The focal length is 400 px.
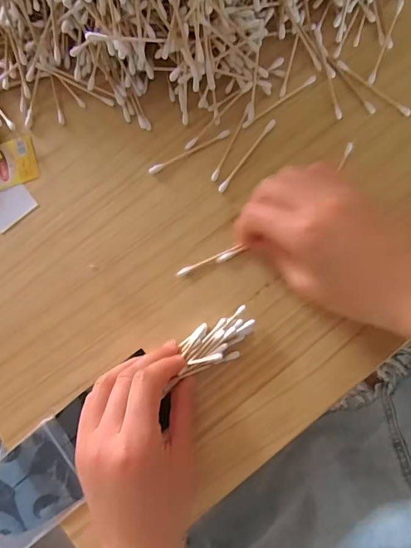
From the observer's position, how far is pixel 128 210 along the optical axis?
0.330 m

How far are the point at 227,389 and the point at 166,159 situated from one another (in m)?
0.190

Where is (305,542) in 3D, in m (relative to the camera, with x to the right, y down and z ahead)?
(0.084, 0.225, 0.339)

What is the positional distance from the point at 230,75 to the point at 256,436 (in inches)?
11.20

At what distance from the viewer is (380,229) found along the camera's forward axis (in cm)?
24.5

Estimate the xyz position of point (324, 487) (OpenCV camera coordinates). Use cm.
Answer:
(11.1, 19.8, 37.5)

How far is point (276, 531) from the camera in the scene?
0.345 m

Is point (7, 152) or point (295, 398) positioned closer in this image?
point (295, 398)

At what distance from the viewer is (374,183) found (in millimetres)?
317

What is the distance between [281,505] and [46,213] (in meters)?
0.337

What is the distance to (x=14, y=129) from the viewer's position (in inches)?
13.42

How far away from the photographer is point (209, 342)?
0.300 metres

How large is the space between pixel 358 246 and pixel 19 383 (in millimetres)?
272

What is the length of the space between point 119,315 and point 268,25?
0.864 feet

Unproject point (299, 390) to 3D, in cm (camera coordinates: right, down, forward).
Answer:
(7.1, 8.8, 30.6)

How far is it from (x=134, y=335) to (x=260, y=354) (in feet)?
0.326

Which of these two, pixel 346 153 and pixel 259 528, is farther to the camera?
pixel 259 528

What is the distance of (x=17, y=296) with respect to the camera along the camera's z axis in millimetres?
328

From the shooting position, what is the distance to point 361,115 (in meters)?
0.324

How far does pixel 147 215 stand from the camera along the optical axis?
0.329 metres
